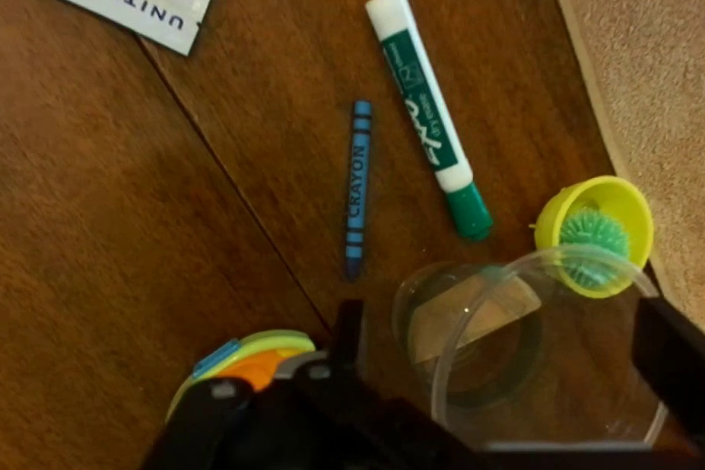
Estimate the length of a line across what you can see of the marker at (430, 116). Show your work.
Real size: about 1.8 cm
Edge pixels: (412, 124), (447, 110)
Size in the image = sqrt((447 - 412)^2 + (124 - 110)^2) = 38 px
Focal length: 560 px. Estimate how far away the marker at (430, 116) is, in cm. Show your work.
Distance from the camera = focal length * real size / size in the image = 560 * 1.8 / 38 = 26.5 cm
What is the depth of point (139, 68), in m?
0.229
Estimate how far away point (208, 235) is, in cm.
24.6
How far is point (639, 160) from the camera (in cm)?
31.3
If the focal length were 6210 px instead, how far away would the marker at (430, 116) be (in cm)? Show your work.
Distance from the camera = focal length * real size / size in the image = 6210 * 1.8 / 38 = 294.2 cm
